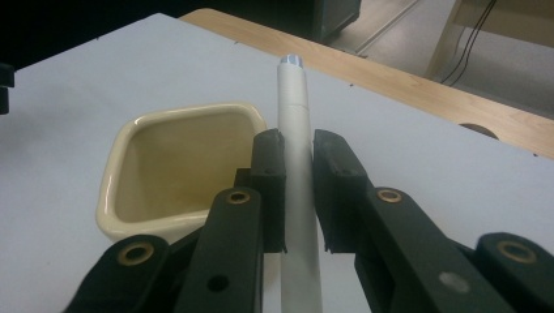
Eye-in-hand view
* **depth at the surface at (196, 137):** 177 mm
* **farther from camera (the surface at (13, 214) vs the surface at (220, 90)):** the surface at (220, 90)
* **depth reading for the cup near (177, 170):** 193 mm
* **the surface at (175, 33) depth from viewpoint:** 469 mm
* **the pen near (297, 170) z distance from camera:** 97 mm
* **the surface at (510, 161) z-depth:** 273 mm
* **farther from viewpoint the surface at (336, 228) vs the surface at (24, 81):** the surface at (24, 81)
